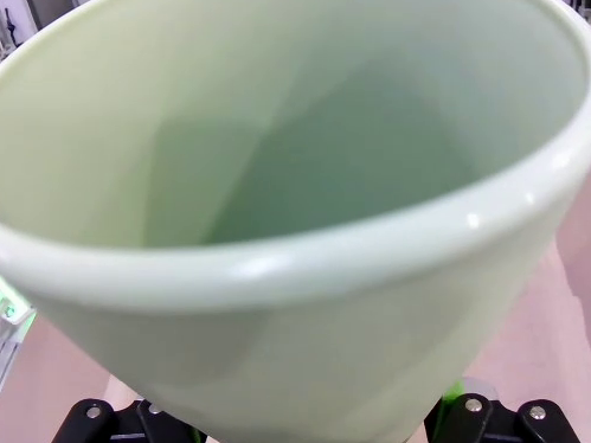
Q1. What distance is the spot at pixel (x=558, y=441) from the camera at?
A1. 7.3 cm from the camera.

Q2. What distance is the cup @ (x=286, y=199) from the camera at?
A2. 13.5 cm from the camera.

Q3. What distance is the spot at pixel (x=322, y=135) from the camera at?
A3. 12.2 cm from the camera.

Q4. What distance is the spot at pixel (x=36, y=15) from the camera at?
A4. 372.3 cm from the camera.

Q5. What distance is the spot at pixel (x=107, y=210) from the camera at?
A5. 10.3 cm from the camera.

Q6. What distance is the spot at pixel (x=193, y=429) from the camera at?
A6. 8.9 cm from the camera.

